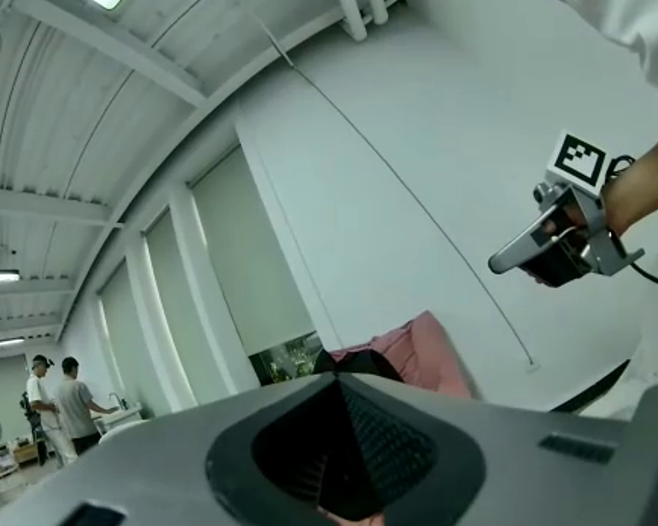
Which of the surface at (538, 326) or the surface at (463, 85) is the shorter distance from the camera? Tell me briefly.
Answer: The surface at (538, 326) is closest.
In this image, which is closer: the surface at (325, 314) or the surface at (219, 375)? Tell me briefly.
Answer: Pretty sure it's the surface at (325, 314).
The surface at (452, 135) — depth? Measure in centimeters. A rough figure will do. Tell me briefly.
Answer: 108 cm, roughly.
